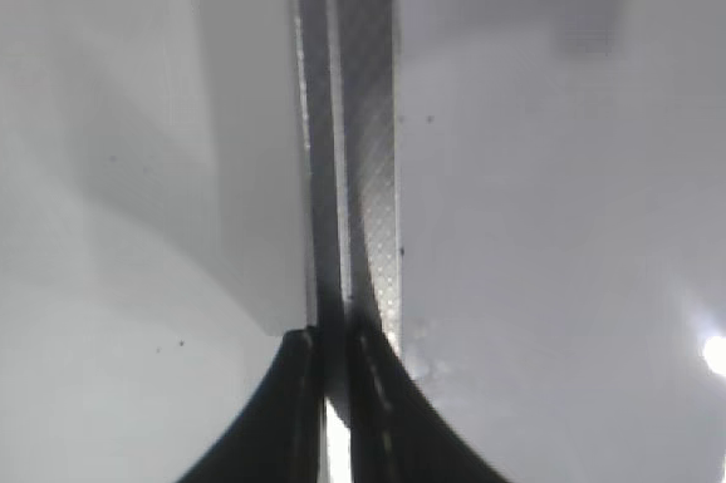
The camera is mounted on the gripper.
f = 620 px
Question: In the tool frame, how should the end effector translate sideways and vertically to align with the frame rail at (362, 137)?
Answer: 4 mm to the right / 50 mm up

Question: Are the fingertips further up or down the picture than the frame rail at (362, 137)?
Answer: down

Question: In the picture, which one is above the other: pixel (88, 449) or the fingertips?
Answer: the fingertips

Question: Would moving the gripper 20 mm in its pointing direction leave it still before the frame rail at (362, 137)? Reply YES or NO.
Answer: NO

